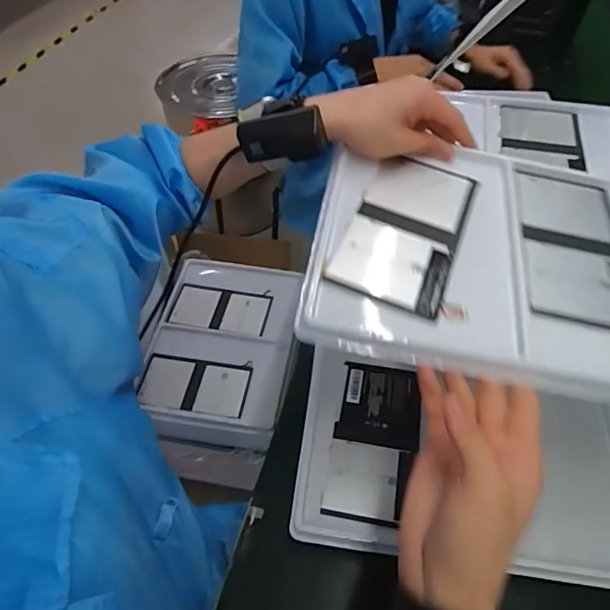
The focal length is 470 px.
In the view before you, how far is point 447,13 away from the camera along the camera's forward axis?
3.387 ft

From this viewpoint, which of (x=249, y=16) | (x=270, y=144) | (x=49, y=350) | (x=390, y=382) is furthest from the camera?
(x=249, y=16)

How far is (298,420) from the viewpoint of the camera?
1.792ft

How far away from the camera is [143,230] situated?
0.43m

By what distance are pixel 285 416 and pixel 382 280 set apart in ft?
0.86

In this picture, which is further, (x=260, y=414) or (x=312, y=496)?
(x=260, y=414)

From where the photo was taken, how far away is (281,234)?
1.32 m

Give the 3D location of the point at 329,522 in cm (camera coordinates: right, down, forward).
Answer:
(2.3, 20.9, 45.3)

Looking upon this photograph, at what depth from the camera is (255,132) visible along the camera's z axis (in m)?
0.38

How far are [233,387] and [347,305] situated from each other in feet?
1.46

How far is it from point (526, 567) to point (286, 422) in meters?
0.27

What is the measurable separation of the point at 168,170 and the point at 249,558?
15.06 inches

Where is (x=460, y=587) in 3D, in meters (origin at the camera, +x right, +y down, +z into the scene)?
(0.081, 0.147, 0.244)

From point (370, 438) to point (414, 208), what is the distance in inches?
9.70

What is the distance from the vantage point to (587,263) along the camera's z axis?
39.1cm

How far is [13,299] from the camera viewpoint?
0.27 meters

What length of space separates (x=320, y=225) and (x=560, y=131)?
1.273 feet

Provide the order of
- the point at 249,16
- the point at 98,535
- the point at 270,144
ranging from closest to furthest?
the point at 98,535 → the point at 270,144 → the point at 249,16

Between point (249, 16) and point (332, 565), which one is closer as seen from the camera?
point (332, 565)

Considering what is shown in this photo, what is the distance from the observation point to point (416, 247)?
15.22 inches

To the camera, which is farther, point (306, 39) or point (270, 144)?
point (306, 39)

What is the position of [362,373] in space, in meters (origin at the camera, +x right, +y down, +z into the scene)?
(0.067, 0.080, 0.549)

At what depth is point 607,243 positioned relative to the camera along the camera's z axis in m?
0.41
